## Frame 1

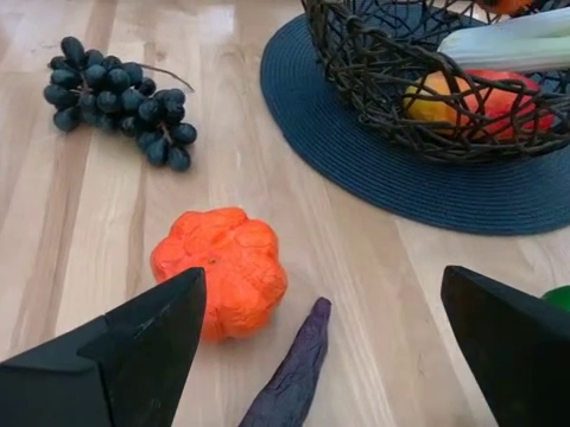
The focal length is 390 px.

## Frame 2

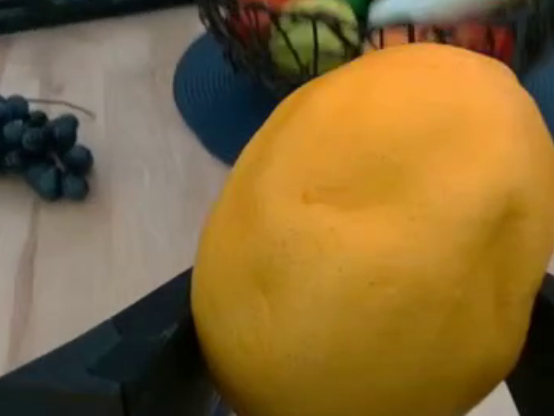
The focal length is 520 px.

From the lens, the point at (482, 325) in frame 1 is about 3.4in away.
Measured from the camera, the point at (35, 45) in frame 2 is 21.1in away.
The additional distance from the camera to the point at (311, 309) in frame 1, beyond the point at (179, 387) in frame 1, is 6.3in.
